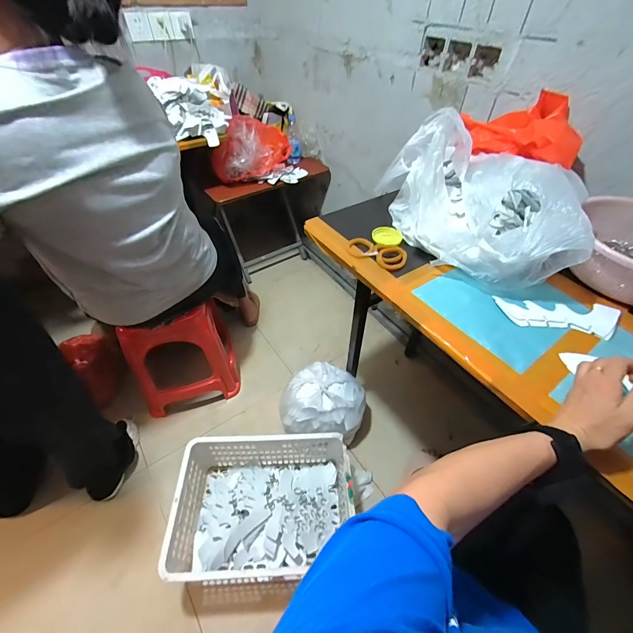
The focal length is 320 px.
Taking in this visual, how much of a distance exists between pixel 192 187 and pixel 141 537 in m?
1.28

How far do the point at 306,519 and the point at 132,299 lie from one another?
2.533ft

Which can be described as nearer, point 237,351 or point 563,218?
point 563,218

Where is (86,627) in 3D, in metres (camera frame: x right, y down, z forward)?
(-0.598, 0.809, 0.819)

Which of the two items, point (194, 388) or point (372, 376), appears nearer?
point (194, 388)

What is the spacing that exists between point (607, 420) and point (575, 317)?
0.831ft

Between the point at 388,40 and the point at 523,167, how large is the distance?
0.78 m

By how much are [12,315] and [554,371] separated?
1046mm

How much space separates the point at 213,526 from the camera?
0.90 m

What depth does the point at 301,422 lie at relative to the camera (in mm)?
1014

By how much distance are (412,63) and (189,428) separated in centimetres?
145.6

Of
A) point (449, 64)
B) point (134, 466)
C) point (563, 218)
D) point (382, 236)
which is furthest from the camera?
point (134, 466)

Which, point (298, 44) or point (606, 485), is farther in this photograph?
point (298, 44)

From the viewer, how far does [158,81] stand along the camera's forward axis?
1.10 m

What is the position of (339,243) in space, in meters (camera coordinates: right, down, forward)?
(0.052, -0.162, 0.700)

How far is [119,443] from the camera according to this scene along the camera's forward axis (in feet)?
3.15

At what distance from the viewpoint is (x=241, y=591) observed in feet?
2.77

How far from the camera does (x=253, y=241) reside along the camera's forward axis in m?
2.02

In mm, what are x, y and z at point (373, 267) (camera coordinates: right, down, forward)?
(118, -102, 651)

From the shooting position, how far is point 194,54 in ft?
4.61

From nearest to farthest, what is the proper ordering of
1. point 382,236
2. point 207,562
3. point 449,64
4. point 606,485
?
point 606,485 < point 382,236 < point 207,562 < point 449,64

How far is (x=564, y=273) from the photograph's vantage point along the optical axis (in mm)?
651

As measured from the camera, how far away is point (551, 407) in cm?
43.9
